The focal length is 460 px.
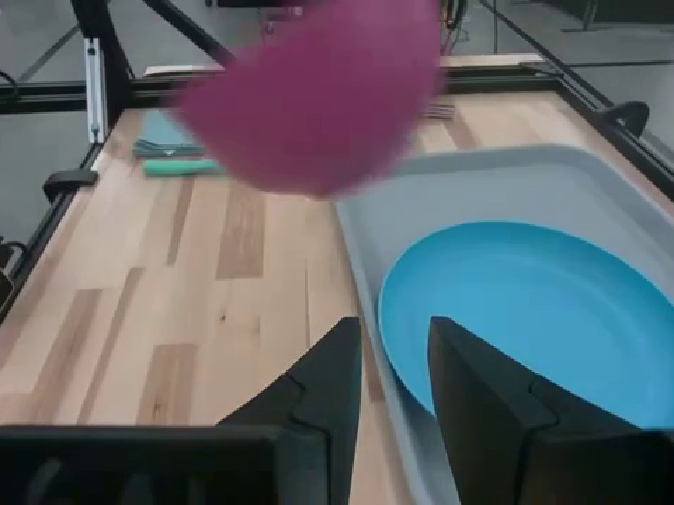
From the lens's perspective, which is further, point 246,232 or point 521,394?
point 246,232

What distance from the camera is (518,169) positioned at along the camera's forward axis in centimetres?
59.0

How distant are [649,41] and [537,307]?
3.904 meters

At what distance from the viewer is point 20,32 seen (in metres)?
3.442

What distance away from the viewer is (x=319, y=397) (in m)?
0.067

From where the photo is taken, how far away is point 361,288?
1.367 ft

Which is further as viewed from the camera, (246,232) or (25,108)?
(25,108)

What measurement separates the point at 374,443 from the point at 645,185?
486mm

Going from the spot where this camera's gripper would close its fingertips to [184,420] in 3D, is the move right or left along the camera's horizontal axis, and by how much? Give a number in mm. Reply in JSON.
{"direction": "left", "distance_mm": 129}

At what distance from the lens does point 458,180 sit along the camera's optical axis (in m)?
0.572

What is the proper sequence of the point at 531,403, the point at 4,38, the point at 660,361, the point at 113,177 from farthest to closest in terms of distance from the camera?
the point at 4,38
the point at 113,177
the point at 660,361
the point at 531,403

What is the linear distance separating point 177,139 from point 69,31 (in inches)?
144.79

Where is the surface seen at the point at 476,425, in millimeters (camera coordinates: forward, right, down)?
(75, 23, 29)

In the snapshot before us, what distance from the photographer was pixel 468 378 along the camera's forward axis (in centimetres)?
7.8

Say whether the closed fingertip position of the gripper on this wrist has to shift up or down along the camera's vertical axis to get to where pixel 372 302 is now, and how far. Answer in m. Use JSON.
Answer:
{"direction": "down", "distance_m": 0.027}

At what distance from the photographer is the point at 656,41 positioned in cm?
326.9

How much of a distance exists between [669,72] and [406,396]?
353.3cm

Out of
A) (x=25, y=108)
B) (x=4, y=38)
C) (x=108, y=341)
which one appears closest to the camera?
(x=108, y=341)

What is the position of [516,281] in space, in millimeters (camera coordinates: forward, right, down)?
(435, 173, 28)

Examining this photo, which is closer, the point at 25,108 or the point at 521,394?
the point at 521,394

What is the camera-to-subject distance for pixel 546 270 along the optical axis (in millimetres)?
442

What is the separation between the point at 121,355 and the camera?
1.278 ft

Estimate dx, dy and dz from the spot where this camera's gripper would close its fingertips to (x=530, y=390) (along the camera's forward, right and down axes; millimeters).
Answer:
(-40, 15, 2)

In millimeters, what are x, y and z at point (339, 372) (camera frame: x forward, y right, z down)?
(75, 0, 20)

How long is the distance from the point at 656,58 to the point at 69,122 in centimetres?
367.7

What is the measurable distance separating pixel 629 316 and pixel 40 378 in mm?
502

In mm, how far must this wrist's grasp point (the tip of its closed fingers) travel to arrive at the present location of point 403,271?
310
